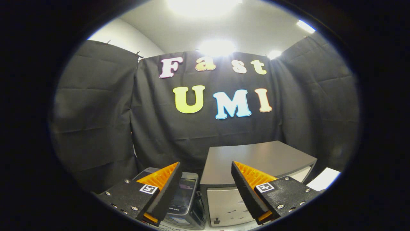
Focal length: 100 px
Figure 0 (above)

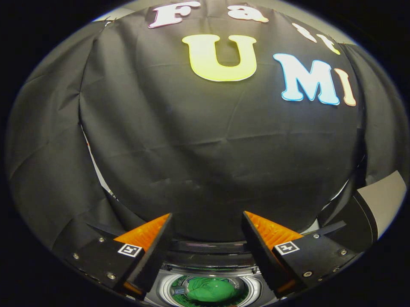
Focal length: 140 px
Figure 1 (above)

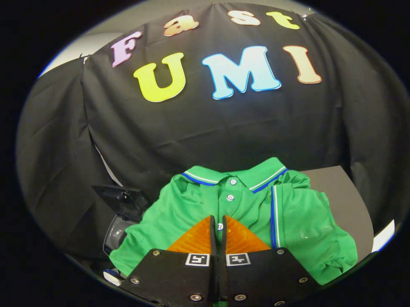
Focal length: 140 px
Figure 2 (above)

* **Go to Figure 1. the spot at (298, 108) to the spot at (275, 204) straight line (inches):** 24
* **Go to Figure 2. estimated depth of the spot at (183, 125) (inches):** 30
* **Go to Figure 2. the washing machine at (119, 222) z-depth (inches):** 20
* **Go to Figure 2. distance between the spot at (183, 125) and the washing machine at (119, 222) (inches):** 27
